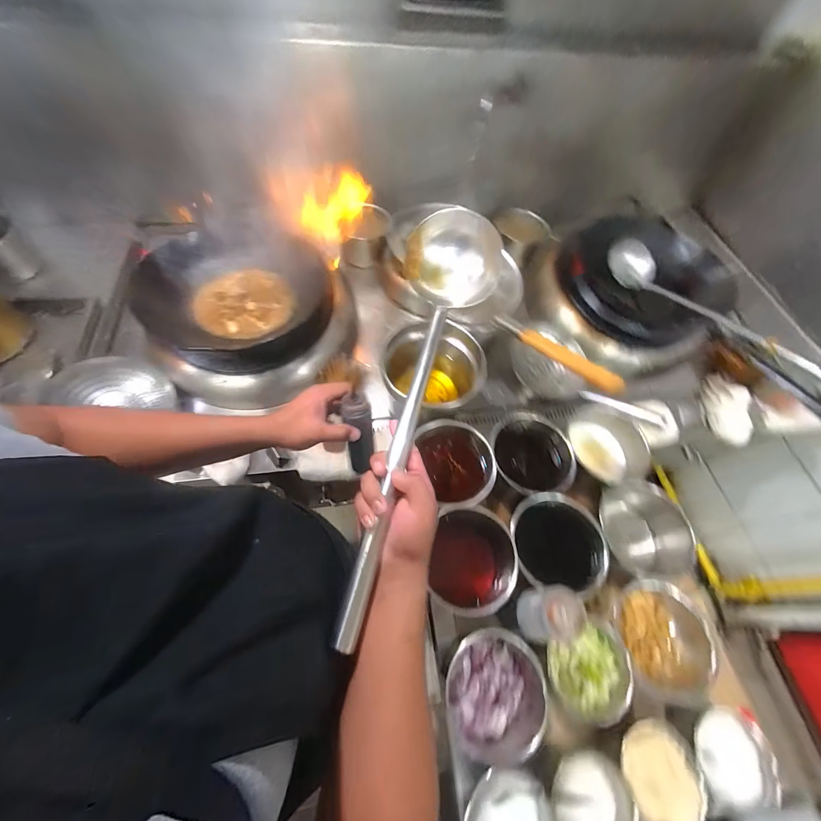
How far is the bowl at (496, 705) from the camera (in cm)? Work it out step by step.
Edges: (496, 627), (496, 767)
True size ≈ 22.6 cm
Apparent size = 767 − 627 = 140 px
Focal length ≈ 350 px
Distance from the camera = focal length × true size ÷ apparent size = 350 × 22.6 ÷ 140 = 56.5 cm
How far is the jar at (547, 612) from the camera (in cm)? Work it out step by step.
Edges: (516, 615), (586, 615)
True size ≈ 10.6 cm
Apparent size = 586 − 516 = 70 px
Distance from the camera = focal length × true size ÷ apparent size = 350 × 10.6 ÷ 70 = 53.0 cm
